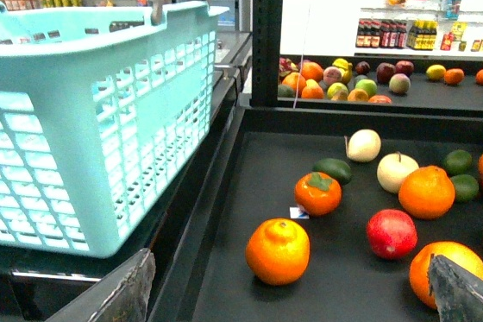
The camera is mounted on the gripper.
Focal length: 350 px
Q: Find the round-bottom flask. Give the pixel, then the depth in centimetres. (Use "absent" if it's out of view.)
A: absent
Q: How much lateral travel brings the tool tip in line with the turquoise basket at (89, 119)? (in centimetres) Reply in plain English. (Use "absent" if it's out of view.)
A: Roughly 12.7 centimetres to the left.
